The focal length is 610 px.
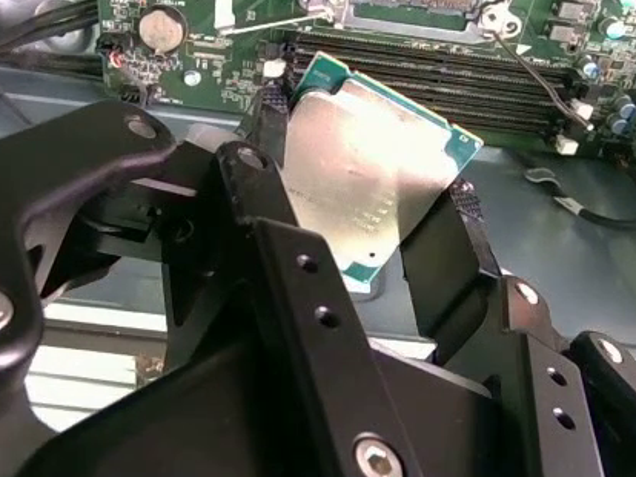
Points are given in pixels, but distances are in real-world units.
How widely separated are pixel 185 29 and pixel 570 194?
0.200m

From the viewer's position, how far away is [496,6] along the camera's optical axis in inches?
10.39

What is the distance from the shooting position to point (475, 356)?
0.113m

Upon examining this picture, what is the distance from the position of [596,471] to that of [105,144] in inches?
3.35

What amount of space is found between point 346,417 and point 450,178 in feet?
0.298

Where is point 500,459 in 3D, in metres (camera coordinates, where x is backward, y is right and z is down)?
(-0.084, 0.025, 0.030)

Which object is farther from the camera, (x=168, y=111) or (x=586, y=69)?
(x=168, y=111)

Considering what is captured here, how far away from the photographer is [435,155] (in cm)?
14.3

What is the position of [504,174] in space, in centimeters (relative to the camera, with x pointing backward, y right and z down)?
(-30.7, 9.5, -3.3)

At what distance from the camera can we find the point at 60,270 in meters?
0.100

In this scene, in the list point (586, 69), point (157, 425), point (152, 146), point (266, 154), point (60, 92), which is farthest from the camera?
point (60, 92)

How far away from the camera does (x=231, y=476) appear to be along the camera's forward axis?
0.209 feet

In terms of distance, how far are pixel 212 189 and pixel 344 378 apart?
2.01 inches

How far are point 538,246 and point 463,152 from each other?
0.135 meters

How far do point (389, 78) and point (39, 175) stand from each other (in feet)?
0.756

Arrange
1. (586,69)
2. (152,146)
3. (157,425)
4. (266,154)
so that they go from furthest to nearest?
1. (586,69)
2. (266,154)
3. (152,146)
4. (157,425)

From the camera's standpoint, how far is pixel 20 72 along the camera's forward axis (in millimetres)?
308

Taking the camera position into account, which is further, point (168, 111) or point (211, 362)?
point (168, 111)

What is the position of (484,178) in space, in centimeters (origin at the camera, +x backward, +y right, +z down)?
(-30.1, 8.3, -3.0)

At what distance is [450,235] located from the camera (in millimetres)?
142

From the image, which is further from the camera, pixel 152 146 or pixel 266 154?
pixel 266 154

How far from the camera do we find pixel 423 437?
8.1cm

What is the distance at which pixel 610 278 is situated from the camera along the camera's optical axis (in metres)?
0.252
